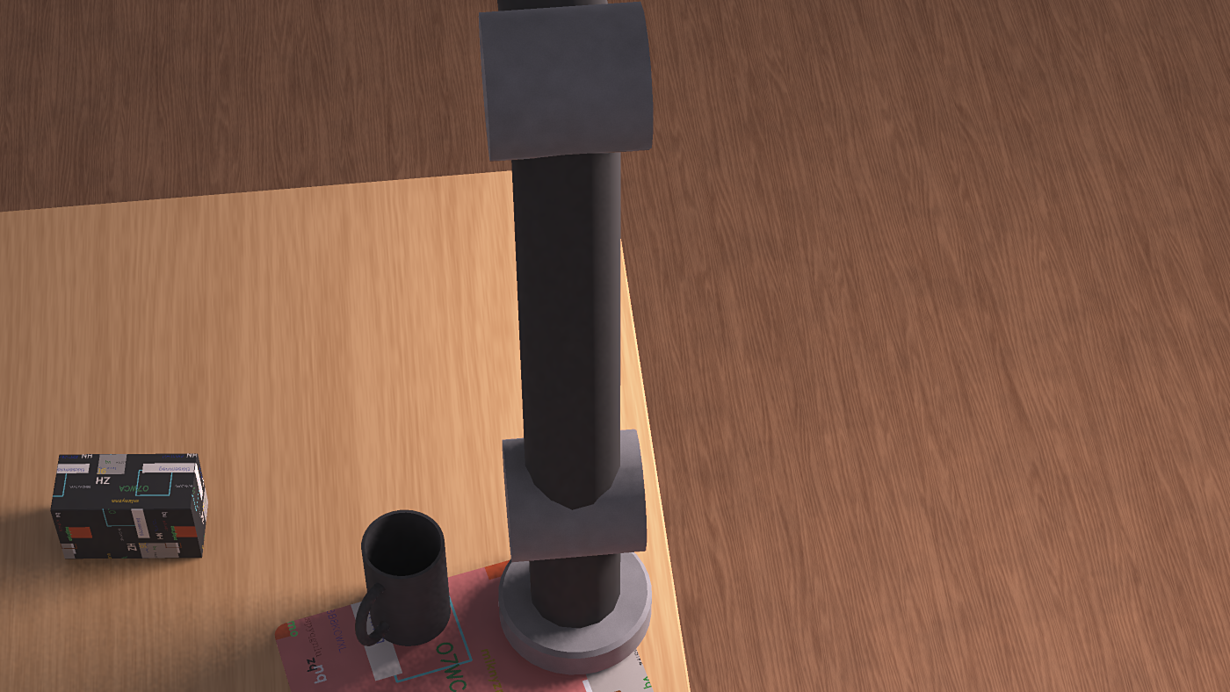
For the mug at pixel (408, 597) versus the surface at (628, 88), the deeper object is the mug at pixel (408, 597).
Measured from the camera, the box at pixel (130, 506) is 2.2 meters away.
Comparing the surface at (162, 551) with the surface at (609, 243), the nearer to the camera is the surface at (609, 243).
From where the picture was taken, the surface at (553, 217) is about 1.8 meters away.
From the lens, the surface at (579, 192) is about 1.8 meters away.
